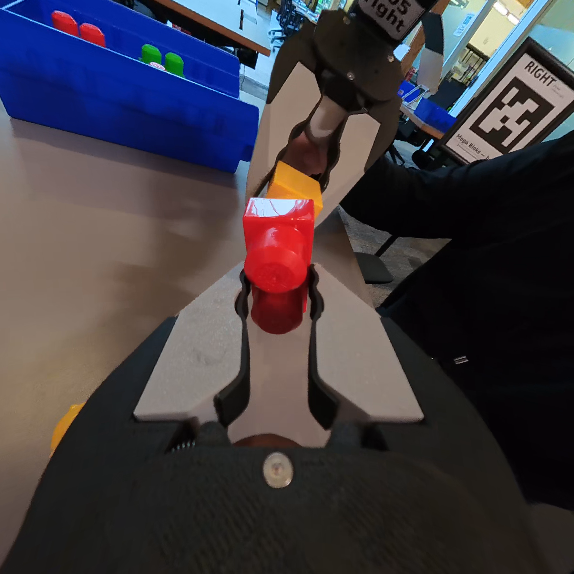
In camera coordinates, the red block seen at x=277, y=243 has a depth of 10.3 centimeters.
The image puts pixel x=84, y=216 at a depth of 24.9 centimeters.
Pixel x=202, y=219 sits 31.4 centimeters from the camera.
